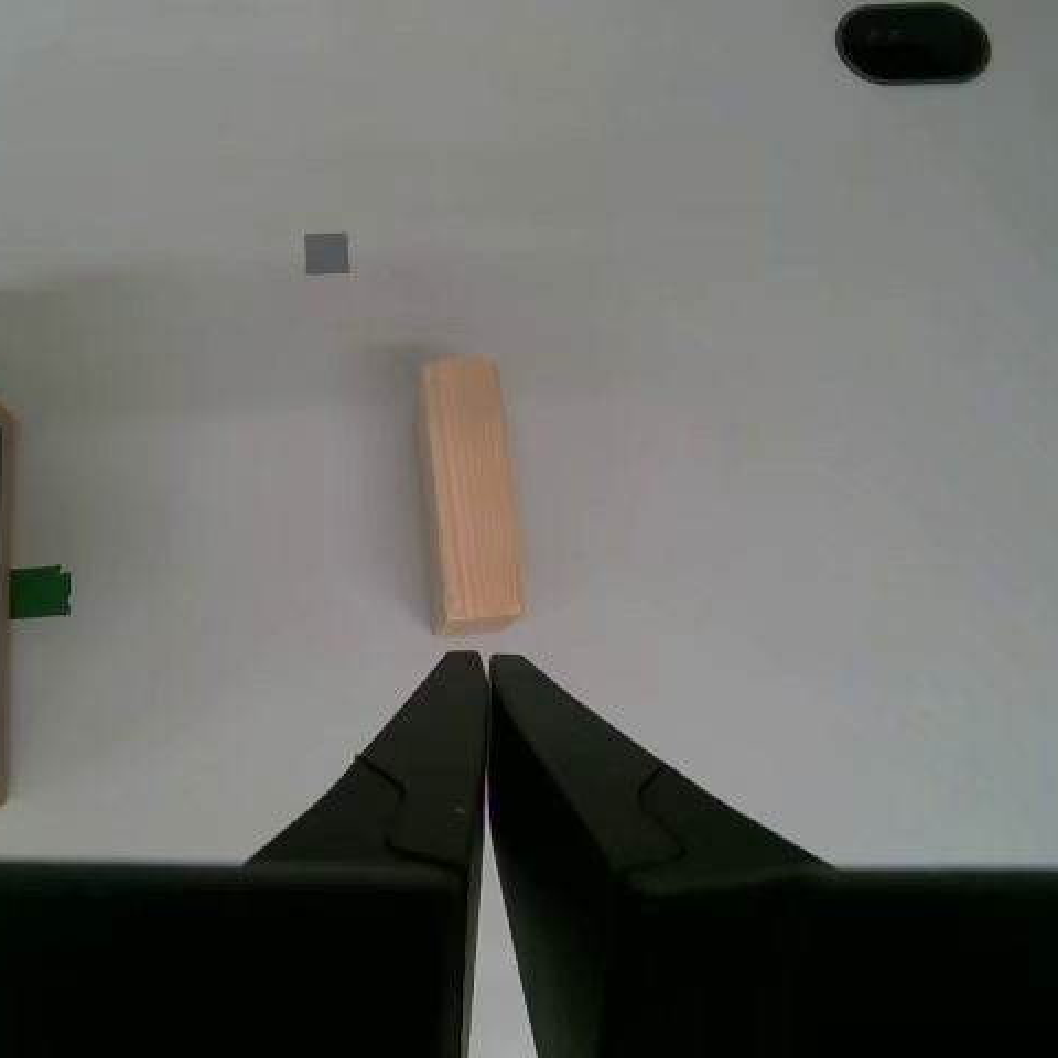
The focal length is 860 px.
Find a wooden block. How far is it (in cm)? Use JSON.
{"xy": [474, 541], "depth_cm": 38.5}
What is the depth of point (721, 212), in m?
0.50
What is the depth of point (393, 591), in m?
0.44
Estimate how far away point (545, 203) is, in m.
0.50
